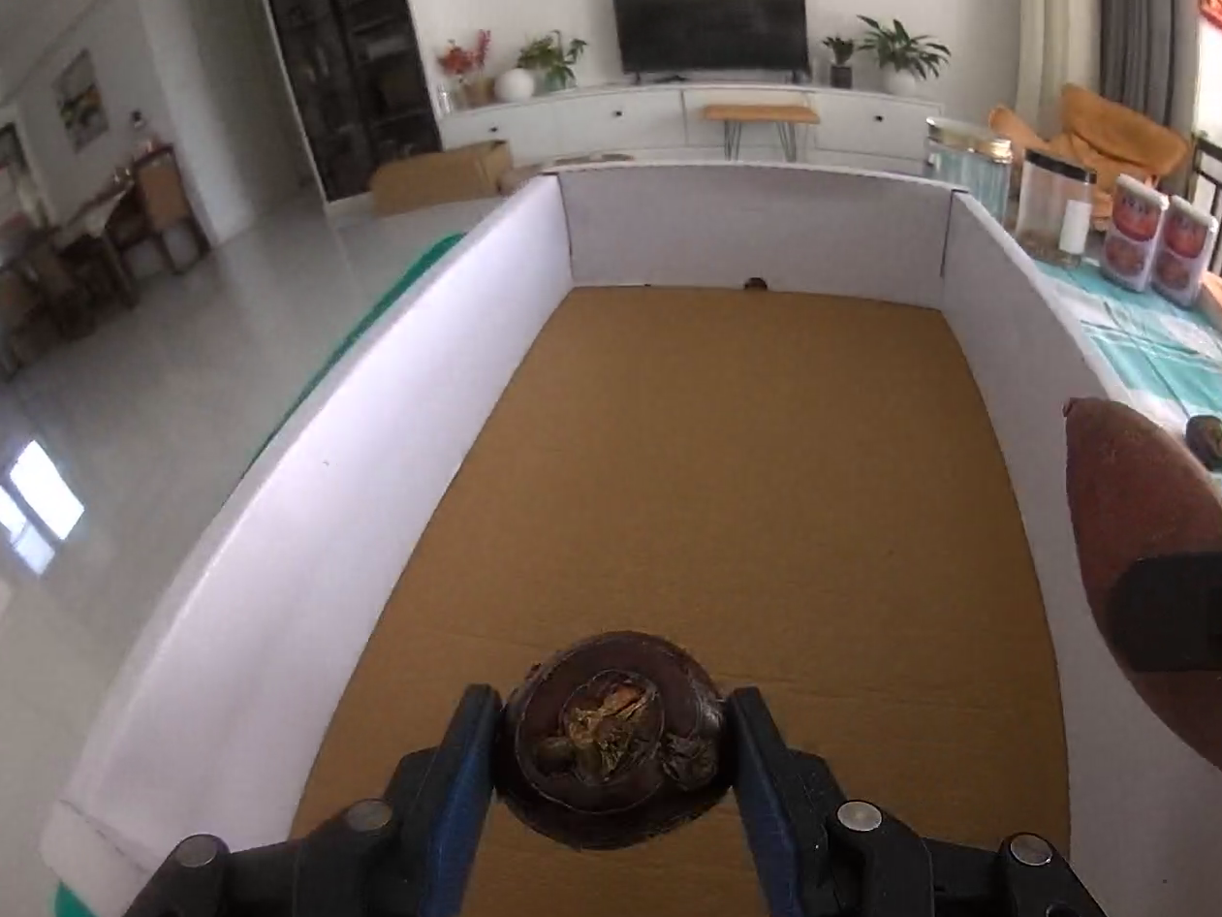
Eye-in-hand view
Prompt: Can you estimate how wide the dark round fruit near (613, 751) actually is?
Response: 4.6 cm.

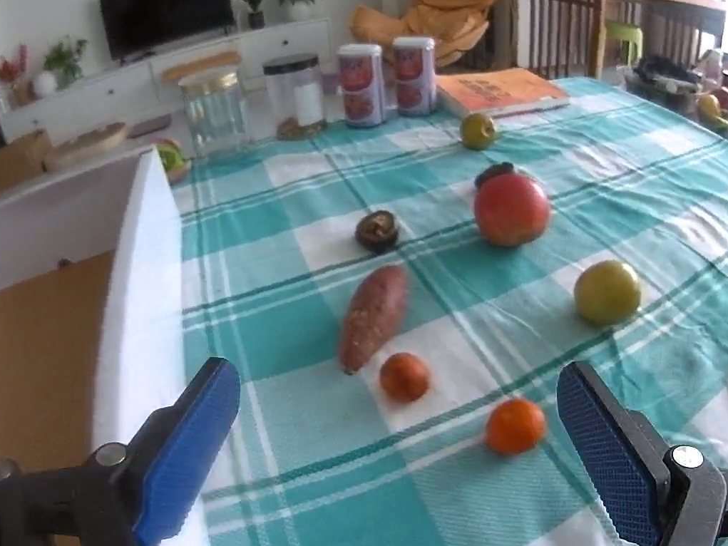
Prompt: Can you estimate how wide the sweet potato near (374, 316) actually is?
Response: 3.6 cm.

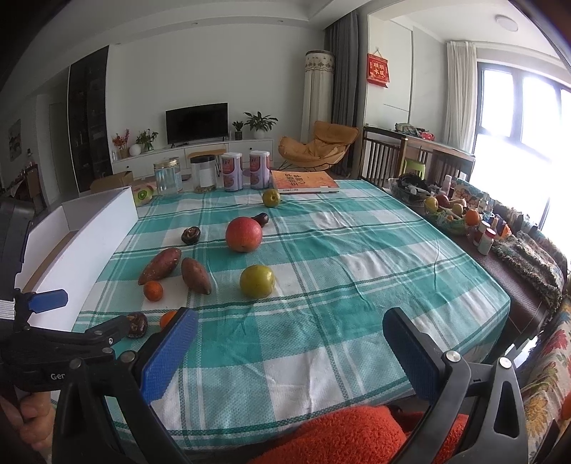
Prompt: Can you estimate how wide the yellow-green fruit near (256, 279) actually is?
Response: 4.9 cm.

